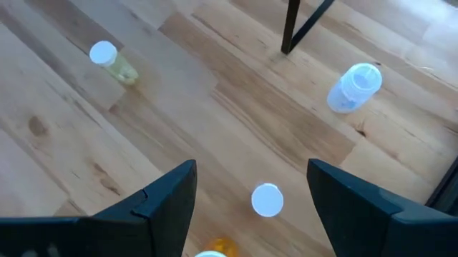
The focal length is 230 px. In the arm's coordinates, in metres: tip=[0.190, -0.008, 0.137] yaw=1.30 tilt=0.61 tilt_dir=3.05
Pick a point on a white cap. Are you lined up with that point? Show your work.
White cap: at (266, 196)
Going straight down, the gripper lands at: (260, 177)
Offset right in the image ~ 0.005 m
Offset up in the image ~ -0.017 m
Image right, in the arm's axes = (cos(yaw), sin(yaw)) = (cos(1.30), sin(1.30)) = (0.267, 0.964)
Image up, in the arm's axes = (-sin(yaw), cos(yaw)) = (-0.964, 0.267)
Move = offset right * image right + offset up * image up = 0.005 * (0.267, 0.964) + (-0.017) * (-0.964, 0.267) = (0.018, 0.000) m
New position = tip + move = (0.190, -0.008) + (0.018, 0.000) = (0.208, -0.008) m
Length of the move = sqrt(0.018**2 + 0.000**2) = 0.018 m
Lined up (within 0.02 m)? 0.018 < 0.02, so yes
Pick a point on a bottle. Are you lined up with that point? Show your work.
Bottle: at (105, 56)
Going straight down, the gripper lands at: (260, 177)
Offset right in the image ~ -0.157 m
Offset up in the image ~ 0.121 m
Image right, in the arm's axes = (cos(yaw), sin(yaw)) = (cos(1.30), sin(1.30)) = (0.267, 0.964)
Image up, in the arm's axes = (-sin(yaw), cos(yaw)) = (-0.964, 0.267)
Move = offset right * image right + offset up * image up = -0.157 * (0.267, 0.964) + 0.121 * (-0.964, 0.267) = (-0.159, -0.119) m
New position = tip + move = (0.190, -0.008) + (-0.159, -0.119) = (0.031, -0.127) m
Length of the move = sqrt((-0.159)**2 + (-0.119)**2) = 0.199 m
Lined up (within 0.02 m)? 0.199 >= 0.02, so no
